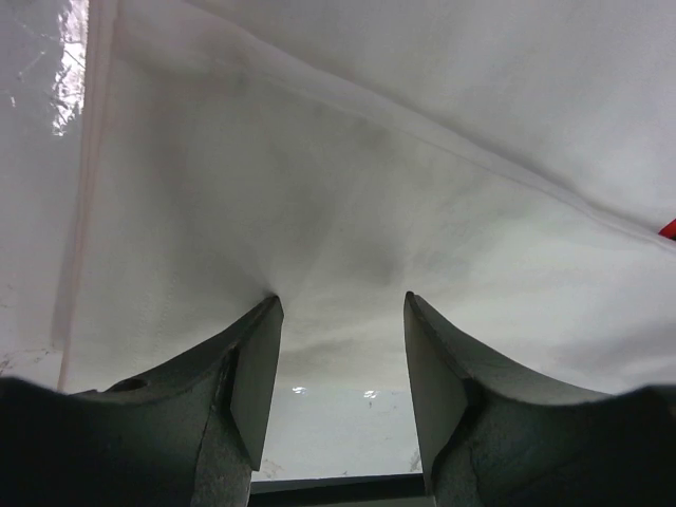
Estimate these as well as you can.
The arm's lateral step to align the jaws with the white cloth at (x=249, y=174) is 25 millimeters left.
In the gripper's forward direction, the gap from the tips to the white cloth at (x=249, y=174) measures 13 millimeters.
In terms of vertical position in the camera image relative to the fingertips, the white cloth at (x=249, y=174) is further up.
